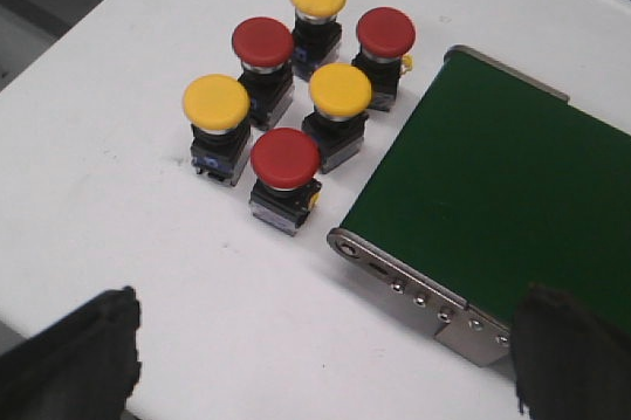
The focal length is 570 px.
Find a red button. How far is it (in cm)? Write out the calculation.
Location: (385, 31)
Endpoints: (366, 12), (406, 52)
Apparent size = sqrt((406 - 366)^2 + (52 - 12)^2) = 57 px
True size: about 3.8 cm
Distance from the camera = focal length * true size / apparent size = 570 * 3.8 / 57 = 38.0 cm
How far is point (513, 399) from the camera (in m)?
0.344
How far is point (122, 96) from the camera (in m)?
0.414
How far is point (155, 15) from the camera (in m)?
0.450
